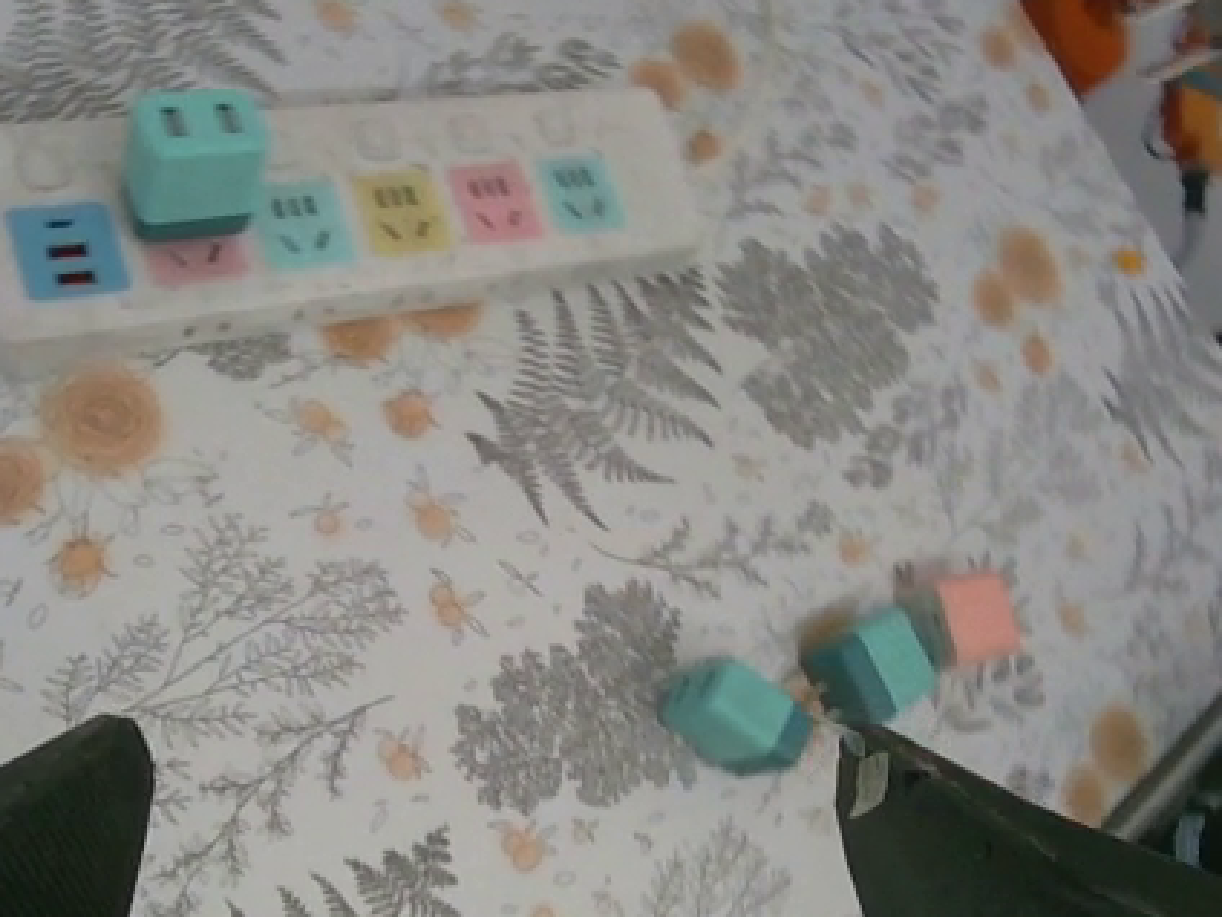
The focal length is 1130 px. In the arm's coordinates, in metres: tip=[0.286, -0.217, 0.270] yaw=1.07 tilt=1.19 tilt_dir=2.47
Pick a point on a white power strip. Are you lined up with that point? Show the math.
White power strip: pixel (453, 200)
Going straight down, the gripper lands at: (197, 858)
Offset right in the picture ~ 0.076 m
Offset up in the picture ~ 0.253 m
Picture right, in the arm's axes = (cos(yaw), sin(yaw)) = (cos(1.07), sin(1.07)) = (0.480, 0.877)
Picture up, in the arm's axes = (-sin(yaw), cos(yaw)) = (-0.877, 0.480)
Move = offset right * picture right + offset up * picture up = 0.076 * (0.480, 0.877) + 0.253 * (-0.877, 0.480) = (-0.185, 0.188) m
Goal = tip + move = (0.286, -0.217) + (-0.185, 0.188) = (0.101, -0.029) m
Length of the move = sqrt((-0.185)**2 + 0.188**2) = 0.264 m
Lined up (within 0.02 m)? 0.264 >= 0.02, so no
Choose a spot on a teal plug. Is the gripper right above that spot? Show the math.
Teal plug: pixel (742, 725)
Going straight down, the gripper lands at: (197, 858)
Offset right in the picture ~ 0.196 m
Offset up in the picture ~ 0.054 m
Picture right, in the arm's axes = (cos(yaw), sin(yaw)) = (cos(1.07), sin(1.07)) = (0.480, 0.877)
Picture up, in the arm's axes = (-sin(yaw), cos(yaw)) = (-0.877, 0.480)
Move = offset right * picture right + offset up * picture up = 0.196 * (0.480, 0.877) + 0.054 * (-0.877, 0.480) = (0.047, 0.198) m
Goal = tip + move = (0.286, -0.217) + (0.047, 0.198) = (0.333, -0.019) m
Length of the move = sqrt(0.047**2 + 0.198**2) = 0.204 m
Lined up (within 0.02 m)? 0.204 >= 0.02, so no
